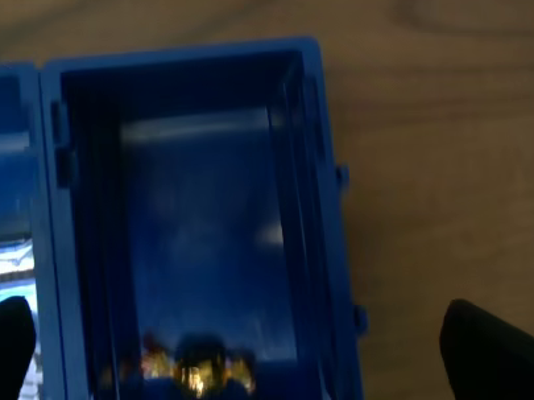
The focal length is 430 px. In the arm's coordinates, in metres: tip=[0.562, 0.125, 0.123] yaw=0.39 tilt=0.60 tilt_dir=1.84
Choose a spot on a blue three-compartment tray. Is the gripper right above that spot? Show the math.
Blue three-compartment tray: pixel (145, 160)
Spot straight below the gripper: (223, 249)
Gap right in the picture ≈ -0.042 m
Gap up in the picture ≈ 0.045 m
Picture right, in the arm's axes = (cos(yaw), sin(yaw)) = (cos(0.39), sin(0.39)) = (0.925, 0.380)
Picture up, in the arm's axes = (-sin(yaw), cos(yaw)) = (-0.380, 0.925)
Move = gap right × picture right + gap up × picture up = -0.042 × (0.925, 0.380) + 0.045 × (-0.380, 0.925) = (-0.056, 0.026) m
New position = tip + move = (0.562, 0.125) + (-0.056, 0.026) = (0.506, 0.151) m
Distance to move = √((-0.056)² + 0.026²) = 0.062 m
Lined up (within 0.02 m)? 0.062 ≥ 0.02, so no
